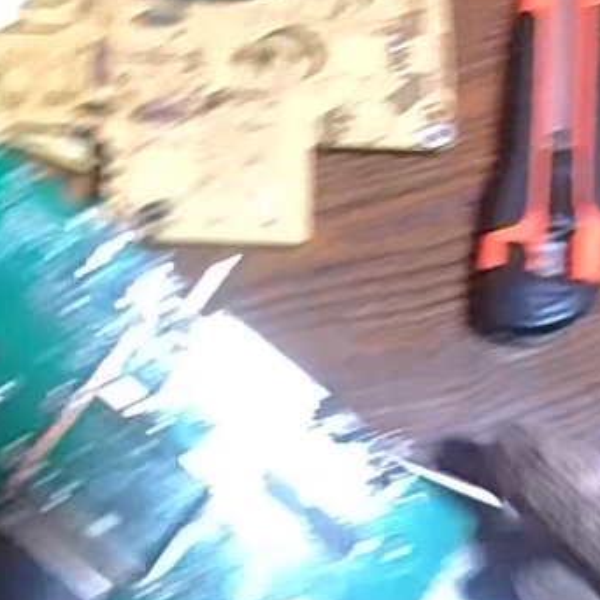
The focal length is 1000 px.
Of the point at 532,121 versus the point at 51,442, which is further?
the point at 532,121

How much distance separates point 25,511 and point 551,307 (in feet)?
0.61

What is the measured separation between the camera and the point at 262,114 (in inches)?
13.60

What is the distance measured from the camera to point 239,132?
344mm

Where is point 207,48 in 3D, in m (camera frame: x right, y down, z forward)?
(-0.033, -0.091, 0.352)

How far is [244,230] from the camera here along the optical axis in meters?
0.33

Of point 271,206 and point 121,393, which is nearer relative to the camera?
point 121,393

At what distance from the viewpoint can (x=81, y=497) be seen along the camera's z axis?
22.1 centimetres

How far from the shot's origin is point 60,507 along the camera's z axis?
0.22 meters

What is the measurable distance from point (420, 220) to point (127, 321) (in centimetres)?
14.8

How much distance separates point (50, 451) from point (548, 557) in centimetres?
13.7

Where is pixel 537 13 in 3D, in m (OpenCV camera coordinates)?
(0.088, -0.106, 0.365)

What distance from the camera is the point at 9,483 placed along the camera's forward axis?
21.9 cm

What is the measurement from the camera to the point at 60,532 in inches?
8.62

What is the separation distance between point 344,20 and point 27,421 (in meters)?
0.20

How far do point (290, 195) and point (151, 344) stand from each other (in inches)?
4.81

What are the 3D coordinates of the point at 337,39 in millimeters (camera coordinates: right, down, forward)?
(14, -95, 358)

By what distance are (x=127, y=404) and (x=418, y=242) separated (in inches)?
5.93

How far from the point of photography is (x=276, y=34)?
1.171 feet

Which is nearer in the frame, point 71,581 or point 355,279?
point 71,581

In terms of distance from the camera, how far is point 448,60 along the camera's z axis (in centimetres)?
35.6
